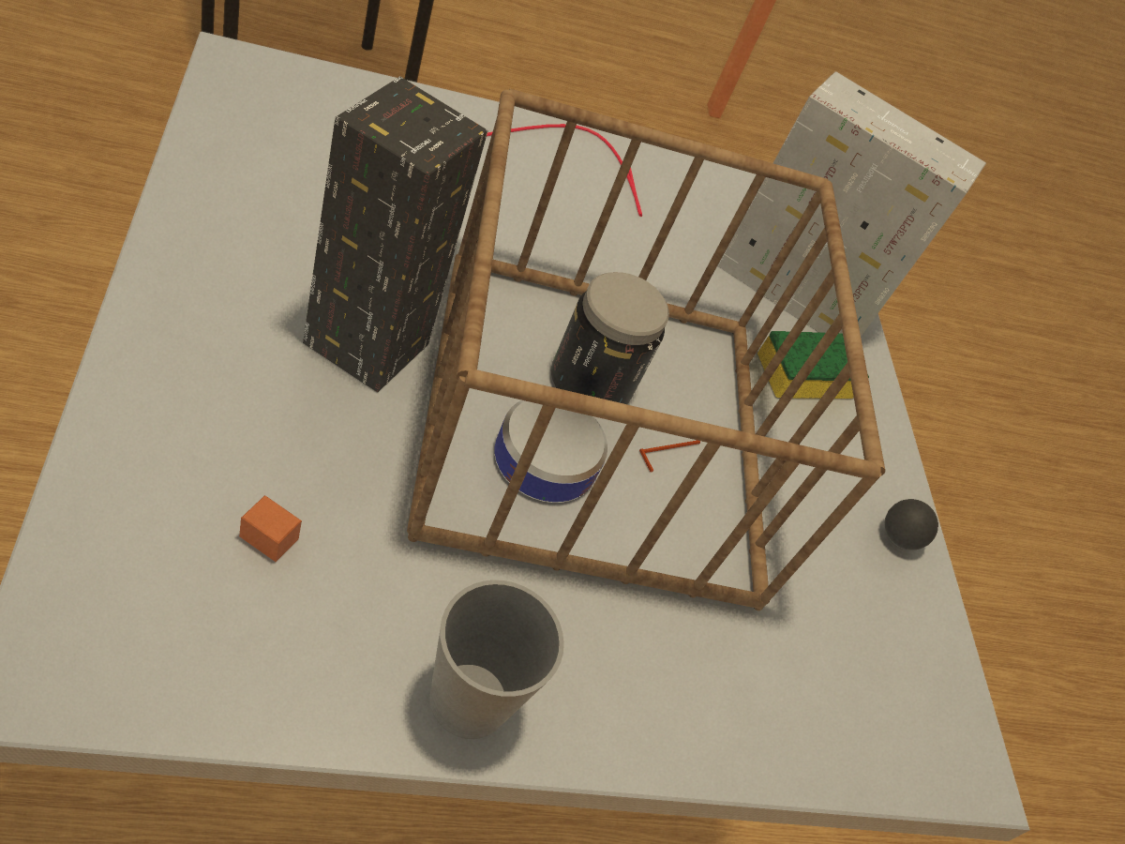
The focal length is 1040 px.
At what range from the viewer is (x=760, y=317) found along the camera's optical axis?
102.1 cm

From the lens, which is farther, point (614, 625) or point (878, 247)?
point (878, 247)

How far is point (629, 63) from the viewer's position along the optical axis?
2.92m

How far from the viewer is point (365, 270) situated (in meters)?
0.75

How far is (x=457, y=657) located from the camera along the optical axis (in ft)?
2.27

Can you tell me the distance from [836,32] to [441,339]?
296.9 cm

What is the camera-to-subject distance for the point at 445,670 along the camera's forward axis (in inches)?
24.19

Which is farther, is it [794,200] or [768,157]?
[768,157]

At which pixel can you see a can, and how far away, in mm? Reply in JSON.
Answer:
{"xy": [557, 454], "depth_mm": 797}

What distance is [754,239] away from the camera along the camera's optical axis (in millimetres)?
1011

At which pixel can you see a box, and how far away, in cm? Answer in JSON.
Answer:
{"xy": [874, 196], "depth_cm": 92.0}

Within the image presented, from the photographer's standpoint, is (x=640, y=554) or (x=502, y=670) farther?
(x=640, y=554)

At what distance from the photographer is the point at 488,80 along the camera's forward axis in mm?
2674

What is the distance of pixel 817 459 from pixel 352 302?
35.6 cm

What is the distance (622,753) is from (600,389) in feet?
0.96

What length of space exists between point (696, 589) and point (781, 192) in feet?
1.30

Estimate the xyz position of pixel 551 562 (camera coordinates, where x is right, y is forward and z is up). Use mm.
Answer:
(-8, 764, -102)

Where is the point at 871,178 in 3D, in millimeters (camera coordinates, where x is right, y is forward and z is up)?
(270, 912, 212)

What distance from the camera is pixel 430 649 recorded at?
70.7 cm
